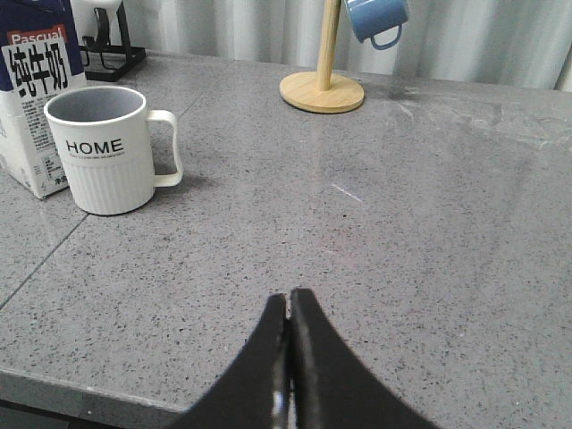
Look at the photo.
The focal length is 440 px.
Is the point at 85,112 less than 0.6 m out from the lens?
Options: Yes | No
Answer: Yes
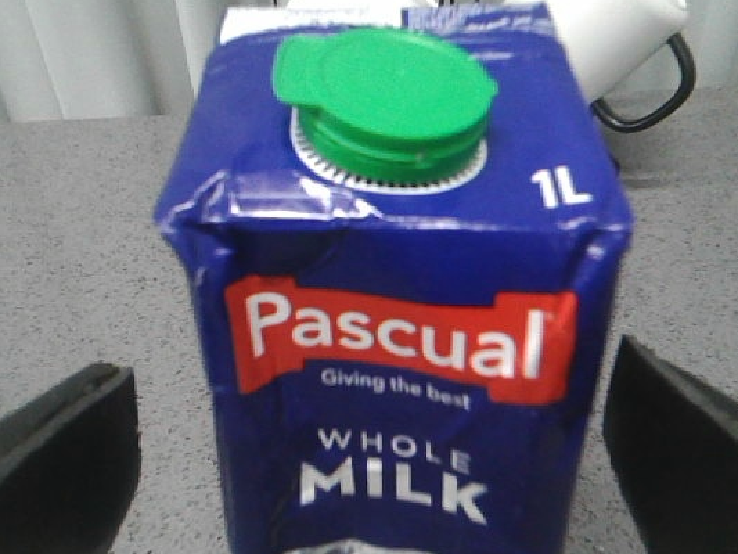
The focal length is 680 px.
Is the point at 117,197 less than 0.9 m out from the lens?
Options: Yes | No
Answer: Yes
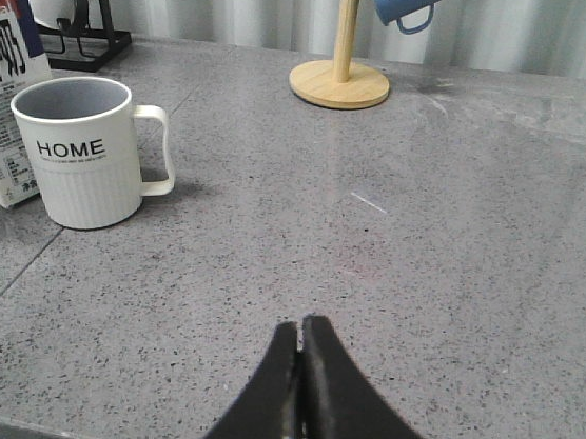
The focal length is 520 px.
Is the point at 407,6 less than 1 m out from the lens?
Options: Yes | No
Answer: Yes
